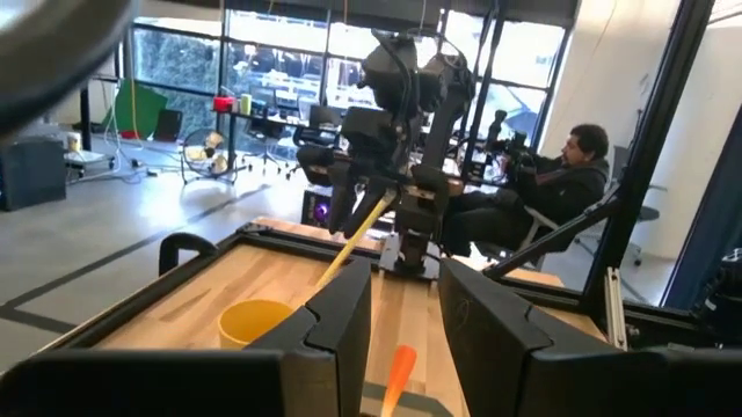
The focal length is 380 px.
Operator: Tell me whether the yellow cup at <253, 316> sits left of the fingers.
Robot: yes
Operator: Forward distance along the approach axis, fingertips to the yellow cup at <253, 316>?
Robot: 25 centimeters
